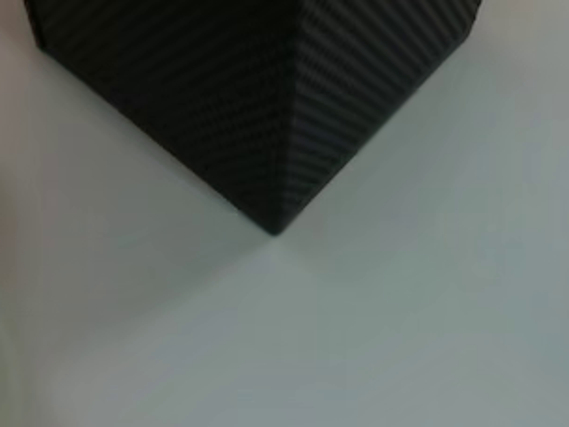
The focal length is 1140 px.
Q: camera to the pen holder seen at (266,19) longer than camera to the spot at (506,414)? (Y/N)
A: N.
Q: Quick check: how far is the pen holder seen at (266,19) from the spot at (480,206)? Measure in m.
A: Somewhere around 0.089 meters.
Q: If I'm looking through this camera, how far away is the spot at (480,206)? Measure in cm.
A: It's 25.1 centimeters away.
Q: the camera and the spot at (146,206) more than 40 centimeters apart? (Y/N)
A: N.
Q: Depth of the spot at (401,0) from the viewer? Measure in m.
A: Looks like 0.209 meters.
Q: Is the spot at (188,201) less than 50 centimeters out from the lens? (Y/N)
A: Y.
